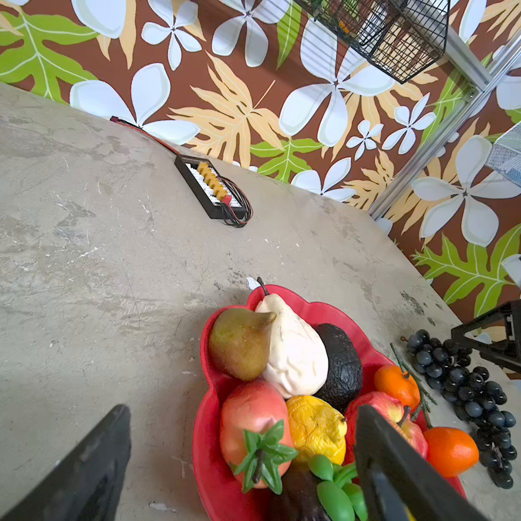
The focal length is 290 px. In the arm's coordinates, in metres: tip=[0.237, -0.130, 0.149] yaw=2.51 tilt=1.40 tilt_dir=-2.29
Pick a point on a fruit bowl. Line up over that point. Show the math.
Fruit bowl: at (229, 505)
Spot straight below the gripper: below the picture
Offset right in the picture ≈ 0.049 m
Offset up in the picture ≈ 0.011 m
Picture right, in the arm's axes = (cos(yaw), sin(yaw)) = (cos(2.51), sin(2.51)) = (-0.807, 0.590)
Picture up, in the arm's axes = (-sin(yaw), cos(yaw)) = (-0.590, -0.807)
Move = offset right × picture right + offset up × picture up = 0.049 × (-0.807, 0.590) + 0.011 × (-0.590, -0.807) = (-0.046, 0.020) m
Target = tip + move = (0.237, -0.130) + (-0.046, 0.020) = (0.191, -0.110) m
Length of the move = √((-0.046)² + 0.020²) = 0.050 m
Lined up before moving (within 0.02 m)? 0.050 ≥ 0.02, so no
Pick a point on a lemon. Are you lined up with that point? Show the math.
Lemon: at (316, 422)
Spot straight below the gripper: below the picture
Offset right in the picture ≈ 0.115 m
Offset up in the picture ≈ 0.064 m
Picture right, in the arm's axes = (cos(yaw), sin(yaw)) = (cos(2.51), sin(2.51)) = (-0.807, 0.590)
Picture up, in the arm's axes = (-sin(yaw), cos(yaw)) = (-0.590, -0.807)
Move = offset right × picture right + offset up × picture up = 0.115 × (-0.807, 0.590) + 0.064 × (-0.590, -0.807) = (-0.131, 0.016) m
Target = tip + move = (0.237, -0.130) + (-0.131, 0.016) = (0.106, -0.114) m
Length of the move = √((-0.131)² + 0.016²) = 0.132 m
Lined up (within 0.02 m)? 0.132 ≥ 0.02, so no
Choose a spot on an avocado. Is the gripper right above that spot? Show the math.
Avocado: at (339, 391)
Spot straight below the gripper: below the picture
Offset right in the picture ≈ 0.154 m
Offset up in the picture ≈ 0.100 m
Picture right, in the arm's axes = (cos(yaw), sin(yaw)) = (cos(2.51), sin(2.51)) = (-0.807, 0.590)
Picture up, in the arm's axes = (-sin(yaw), cos(yaw)) = (-0.590, -0.807)
Move = offset right × picture right + offset up × picture up = 0.154 × (-0.807, 0.590) + 0.100 × (-0.590, -0.807) = (-0.183, 0.010) m
Target = tip + move = (0.237, -0.130) + (-0.183, 0.010) = (0.054, -0.120) m
Length of the move = √((-0.183)² + 0.010²) = 0.183 m
Lined up (within 0.02 m)? 0.183 ≥ 0.02, so no
